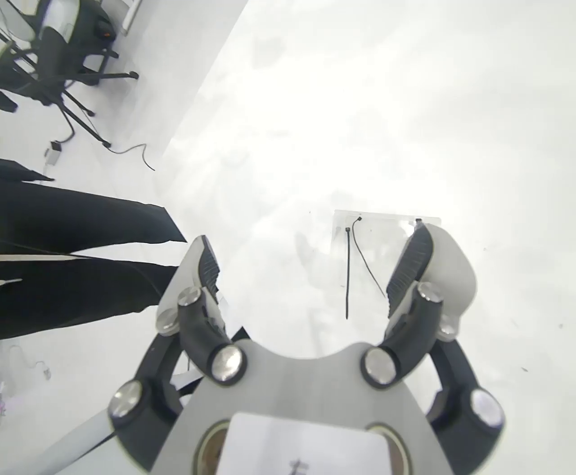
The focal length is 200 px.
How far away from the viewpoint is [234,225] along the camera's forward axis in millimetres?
303

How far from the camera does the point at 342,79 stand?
0.817 ft

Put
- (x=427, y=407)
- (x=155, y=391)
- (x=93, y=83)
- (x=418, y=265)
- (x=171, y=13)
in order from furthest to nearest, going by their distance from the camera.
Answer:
1. (x=93, y=83)
2. (x=171, y=13)
3. (x=427, y=407)
4. (x=418, y=265)
5. (x=155, y=391)

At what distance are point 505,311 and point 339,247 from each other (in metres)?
0.16

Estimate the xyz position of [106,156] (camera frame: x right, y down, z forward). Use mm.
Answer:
(-1868, -621, 1882)

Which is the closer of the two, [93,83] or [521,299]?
[521,299]

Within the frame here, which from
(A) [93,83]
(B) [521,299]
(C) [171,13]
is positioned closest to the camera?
(B) [521,299]

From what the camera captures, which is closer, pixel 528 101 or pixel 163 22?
pixel 528 101

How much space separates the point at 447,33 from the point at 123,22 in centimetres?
294.7

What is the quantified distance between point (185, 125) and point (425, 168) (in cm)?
39.4

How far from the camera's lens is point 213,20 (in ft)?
4.63

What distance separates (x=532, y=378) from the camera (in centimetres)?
16.9

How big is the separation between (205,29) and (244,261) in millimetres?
1949

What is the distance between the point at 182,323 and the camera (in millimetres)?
70

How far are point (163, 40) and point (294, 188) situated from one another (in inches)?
89.34

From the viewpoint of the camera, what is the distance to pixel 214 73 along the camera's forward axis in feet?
1.11

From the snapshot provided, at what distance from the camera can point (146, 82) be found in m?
1.69

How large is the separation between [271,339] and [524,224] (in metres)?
0.30

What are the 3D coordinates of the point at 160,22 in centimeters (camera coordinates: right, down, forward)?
(-119.4, -165.0, 164.6)

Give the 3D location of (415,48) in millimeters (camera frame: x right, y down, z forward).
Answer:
(121, -191, 220)

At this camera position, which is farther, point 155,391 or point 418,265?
point 418,265

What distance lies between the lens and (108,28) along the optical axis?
5.934 ft

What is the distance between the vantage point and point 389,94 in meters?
0.23
